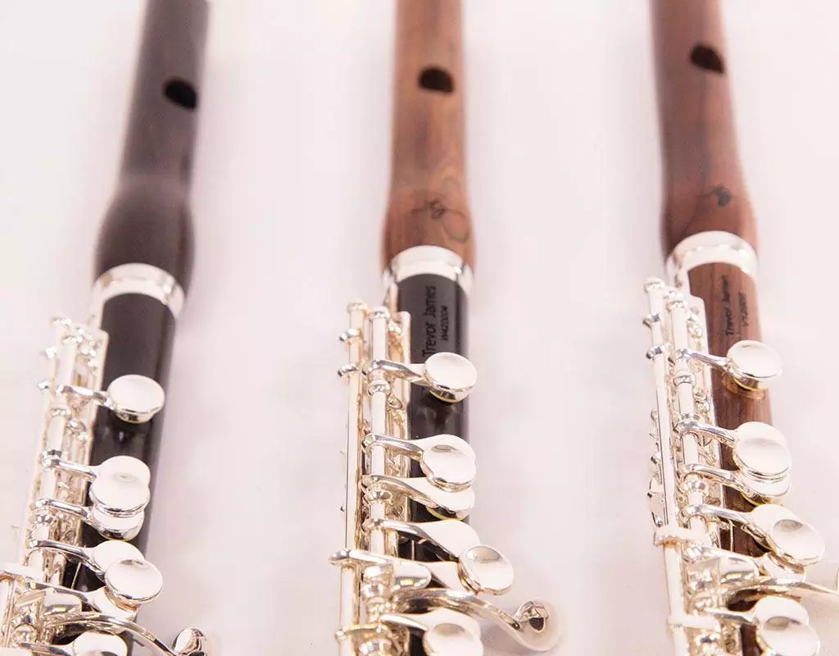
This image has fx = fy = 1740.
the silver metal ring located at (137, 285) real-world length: 2.2cm
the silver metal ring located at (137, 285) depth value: 42.5cm
